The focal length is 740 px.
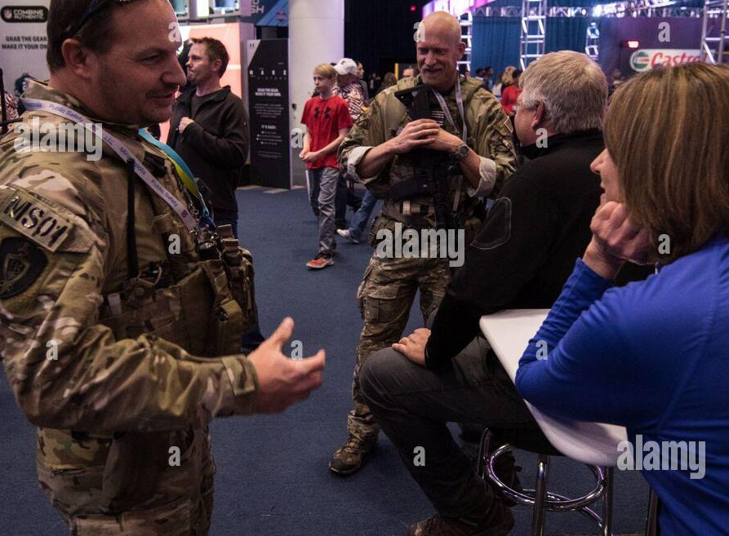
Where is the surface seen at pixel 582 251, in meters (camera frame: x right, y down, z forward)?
(0.58, -0.04, 1.94)

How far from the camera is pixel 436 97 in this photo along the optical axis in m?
2.78

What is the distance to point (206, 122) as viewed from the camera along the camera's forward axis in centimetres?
378

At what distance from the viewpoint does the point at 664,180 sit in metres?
1.12

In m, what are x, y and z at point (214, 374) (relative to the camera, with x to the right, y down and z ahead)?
(-0.22, 0.15, 1.09)

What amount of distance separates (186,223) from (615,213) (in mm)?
778

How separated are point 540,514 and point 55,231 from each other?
148 centimetres

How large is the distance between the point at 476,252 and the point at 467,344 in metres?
0.25

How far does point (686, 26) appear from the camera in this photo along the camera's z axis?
9711 mm

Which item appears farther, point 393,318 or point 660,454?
point 393,318

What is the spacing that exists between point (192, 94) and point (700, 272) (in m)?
3.37

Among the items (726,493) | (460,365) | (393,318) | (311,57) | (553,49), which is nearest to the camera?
(726,493)

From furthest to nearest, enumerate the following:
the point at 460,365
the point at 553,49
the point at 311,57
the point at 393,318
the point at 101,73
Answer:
the point at 553,49
the point at 311,57
the point at 393,318
the point at 460,365
the point at 101,73

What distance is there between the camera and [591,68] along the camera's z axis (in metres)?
2.05

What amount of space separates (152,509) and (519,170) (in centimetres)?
121

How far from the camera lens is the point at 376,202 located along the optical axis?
8.43m

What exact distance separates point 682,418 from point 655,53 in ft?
31.0

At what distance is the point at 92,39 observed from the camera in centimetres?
124

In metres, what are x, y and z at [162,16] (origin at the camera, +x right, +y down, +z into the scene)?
(-0.34, -0.42, 1.28)

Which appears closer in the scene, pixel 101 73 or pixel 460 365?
pixel 101 73

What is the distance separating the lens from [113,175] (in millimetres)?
1229

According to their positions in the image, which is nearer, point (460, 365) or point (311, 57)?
point (460, 365)

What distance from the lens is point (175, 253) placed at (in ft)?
4.35
